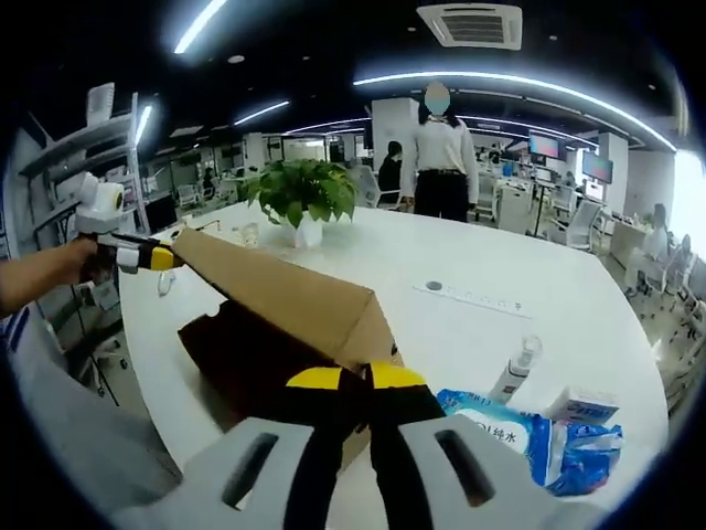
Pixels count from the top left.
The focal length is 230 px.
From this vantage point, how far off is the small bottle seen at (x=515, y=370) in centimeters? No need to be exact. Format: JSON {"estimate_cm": 20}
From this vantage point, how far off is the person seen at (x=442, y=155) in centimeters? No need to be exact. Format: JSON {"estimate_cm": 129}
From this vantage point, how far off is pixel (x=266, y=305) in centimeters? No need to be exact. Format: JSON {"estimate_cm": 12}
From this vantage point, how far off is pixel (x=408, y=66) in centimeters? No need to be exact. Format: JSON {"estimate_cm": 282}
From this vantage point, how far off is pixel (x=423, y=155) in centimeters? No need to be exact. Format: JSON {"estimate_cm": 138}
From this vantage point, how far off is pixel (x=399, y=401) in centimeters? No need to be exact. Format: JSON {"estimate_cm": 7}
